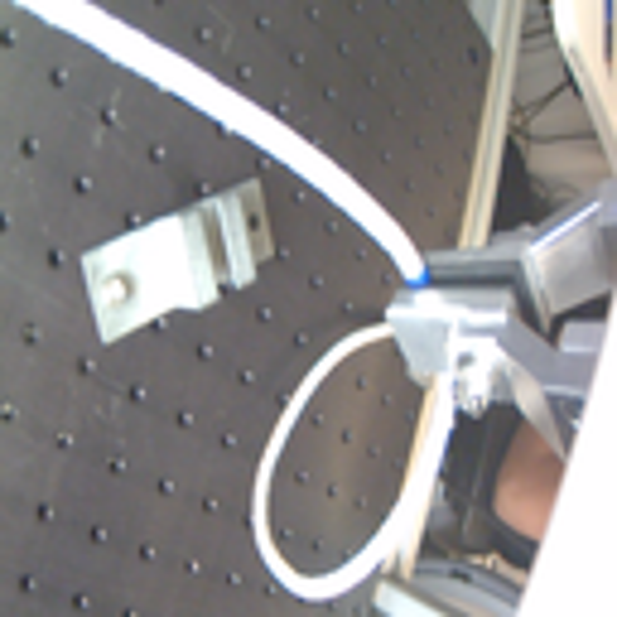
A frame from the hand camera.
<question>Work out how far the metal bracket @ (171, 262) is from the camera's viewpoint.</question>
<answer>Close to 20.6 centimeters.</answer>
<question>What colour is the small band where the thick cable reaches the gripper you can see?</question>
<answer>Blue</answer>
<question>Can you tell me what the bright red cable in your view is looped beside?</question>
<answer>The looped cable is white, not red, and its loop hangs beside the metal gripper.</answer>
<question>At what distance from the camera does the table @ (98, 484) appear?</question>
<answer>The camera is 19.7 centimeters from the table @ (98, 484).</answer>
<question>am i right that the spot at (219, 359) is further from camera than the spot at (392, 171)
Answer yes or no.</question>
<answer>No.</answer>
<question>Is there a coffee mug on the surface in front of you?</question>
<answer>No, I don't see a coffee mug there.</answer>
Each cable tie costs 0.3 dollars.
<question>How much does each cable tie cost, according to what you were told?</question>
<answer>0.3 dollars</answer>
